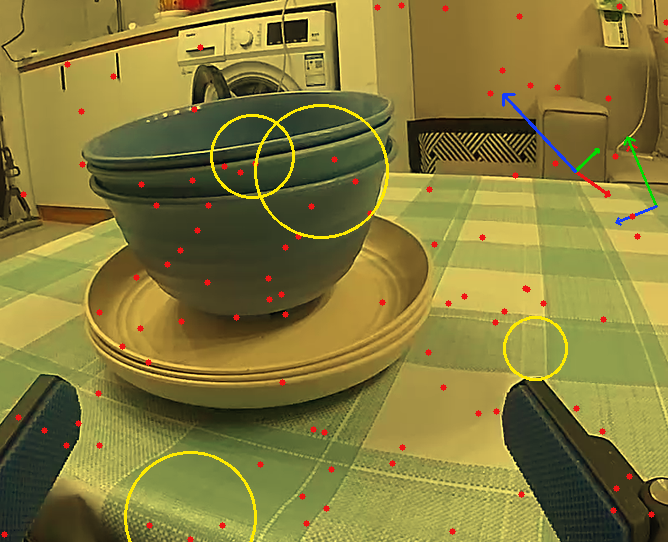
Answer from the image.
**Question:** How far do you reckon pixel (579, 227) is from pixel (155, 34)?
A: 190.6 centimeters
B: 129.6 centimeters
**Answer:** A: 190.6 centimeters

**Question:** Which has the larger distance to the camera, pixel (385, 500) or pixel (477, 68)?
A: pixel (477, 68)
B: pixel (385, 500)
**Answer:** A: pixel (477, 68)

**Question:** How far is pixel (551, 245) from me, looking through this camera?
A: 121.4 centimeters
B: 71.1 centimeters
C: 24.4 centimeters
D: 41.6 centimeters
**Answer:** D: 41.6 centimeters

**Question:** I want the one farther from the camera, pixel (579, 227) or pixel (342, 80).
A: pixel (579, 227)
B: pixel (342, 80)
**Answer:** B: pixel (342, 80)

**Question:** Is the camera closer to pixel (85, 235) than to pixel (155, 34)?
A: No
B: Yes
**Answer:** B: Yes

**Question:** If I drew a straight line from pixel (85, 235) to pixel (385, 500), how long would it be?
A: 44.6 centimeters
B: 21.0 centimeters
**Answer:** A: 44.6 centimeters

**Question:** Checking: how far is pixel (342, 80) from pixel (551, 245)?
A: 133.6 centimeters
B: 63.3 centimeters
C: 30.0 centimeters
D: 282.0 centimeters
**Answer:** A: 133.6 centimeters

